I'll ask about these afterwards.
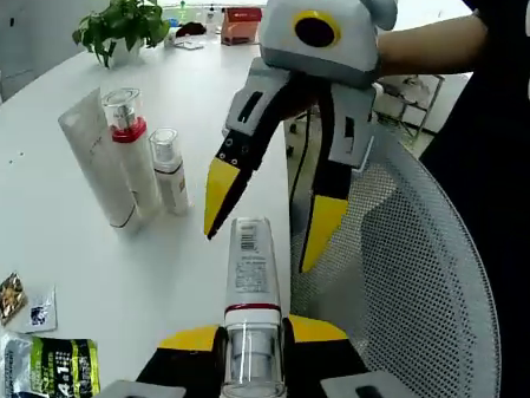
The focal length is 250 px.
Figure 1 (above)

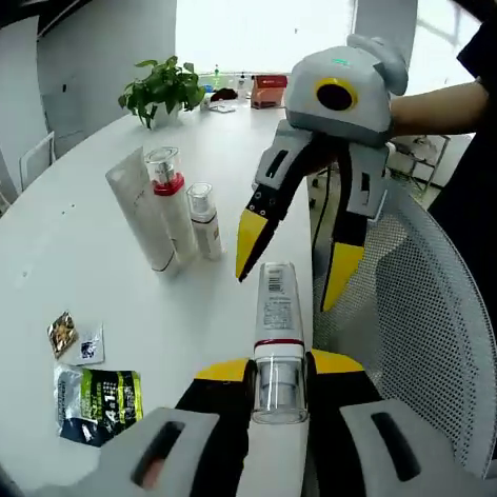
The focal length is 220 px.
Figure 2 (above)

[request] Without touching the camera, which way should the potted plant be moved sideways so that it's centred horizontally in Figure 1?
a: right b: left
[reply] a
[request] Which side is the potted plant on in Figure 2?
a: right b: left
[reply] b
